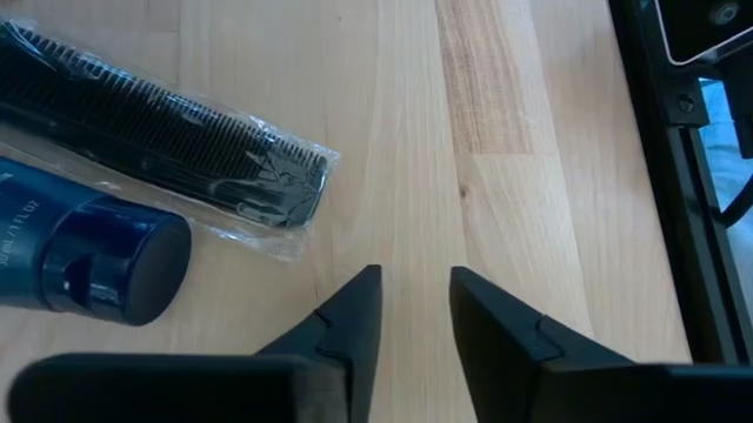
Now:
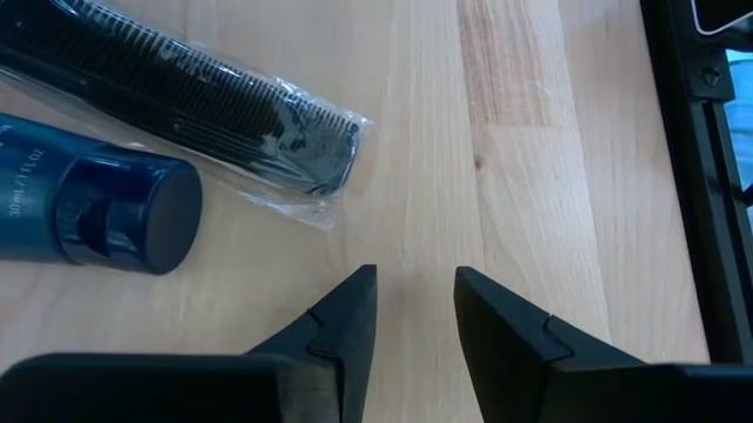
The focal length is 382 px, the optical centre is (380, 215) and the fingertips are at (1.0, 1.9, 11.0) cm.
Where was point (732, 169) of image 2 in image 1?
[710, 192]
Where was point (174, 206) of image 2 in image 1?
[161, 257]
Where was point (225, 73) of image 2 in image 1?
[199, 113]
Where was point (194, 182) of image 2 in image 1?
[185, 234]
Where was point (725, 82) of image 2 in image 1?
[699, 109]
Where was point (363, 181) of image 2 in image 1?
[347, 213]
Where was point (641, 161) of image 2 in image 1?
[622, 185]
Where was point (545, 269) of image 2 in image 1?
[530, 290]
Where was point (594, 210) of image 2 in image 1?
[577, 233]
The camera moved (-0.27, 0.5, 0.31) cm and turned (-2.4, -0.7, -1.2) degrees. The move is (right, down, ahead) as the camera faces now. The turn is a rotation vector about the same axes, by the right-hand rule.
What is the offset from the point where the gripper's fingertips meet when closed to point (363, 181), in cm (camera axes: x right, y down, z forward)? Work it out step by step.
Match in image 1: (347, 213)
Lens distortion: small
With the camera's turn undone = (347, 213) rotated by (2.4, 0.7, 1.2) degrees = (352, 196)
Disparity in y = 196 - 181 = 15 px
Pixels from centre = 196 - 215 = -19 px
Depth = (focal length × move down - pixels from centre × move ahead) / disparity = (382 × 0.5 - (-19) × 0.31) / 15 = (191 - (-5.89)) / 15 = 196.89 / 15 = 13.1 cm
Right of the camera = (x - centre x) × depth / focal length = (363 - 380) × 13.1 / 382 = -0.6 cm
Down from the camera = (y - centre y) × depth / focal length = (181 - 215) × 13.1 / 382 = -1.2 cm
From the fingertips = (right, down, depth) - fingertips = (-0.6, -1.2, 13.1) - (1.0, 1.9, 11.0) = (-1.6, -3.1, 2.1) cm
Is that point where the fingertips would close? no
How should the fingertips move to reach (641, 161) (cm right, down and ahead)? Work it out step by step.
Match in image 1: (622, 185)
Lens distortion: small
With the camera's turn undone = (622, 185) rotated by (2.4, 0.7, 1.2) degrees = (630, 174)
Disparity in y = 174 - 161 = 13 px
Pixels from centre = 174 - 215 = -41 px
Depth = (focal length × move down - pixels from centre × move ahead) / disparity = (382 × 0.5 - (-41) × 0.31) / 13 = (191 - (-12.71)) / 13 = 203.71 / 13 = 15.7 cm
Right of the camera ≈ 10.9 cm
Down from the camera ≈ -2.2 cm
From the fingertips = (right, down, depth) - fingertips = (10.9, -2.2, 15.7) - (1.0, 1.9, 11.0) = (9.9, -4.1, 4.7) cm
Is that point where the fingertips would close? no
